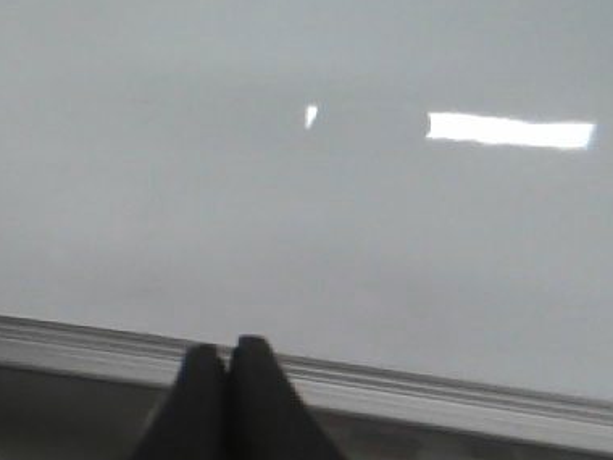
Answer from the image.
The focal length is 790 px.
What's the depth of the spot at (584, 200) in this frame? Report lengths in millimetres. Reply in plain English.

From where the picture was taken, the spot at (584, 200) is about 279 mm away.

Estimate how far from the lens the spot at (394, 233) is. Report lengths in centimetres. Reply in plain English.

The range from the camera to the spot at (394, 233) is 28.7 cm.

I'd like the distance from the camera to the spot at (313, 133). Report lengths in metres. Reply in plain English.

From the lens, the spot at (313, 133) is about 0.283 m away.

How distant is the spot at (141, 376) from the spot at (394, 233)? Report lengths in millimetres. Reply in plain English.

The direct distance between the spot at (394, 233) and the spot at (141, 376) works out to 109 mm.

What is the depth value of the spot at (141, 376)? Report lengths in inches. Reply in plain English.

Looking through the camera, the spot at (141, 376) is about 11.8 in away.

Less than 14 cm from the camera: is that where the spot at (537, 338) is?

no

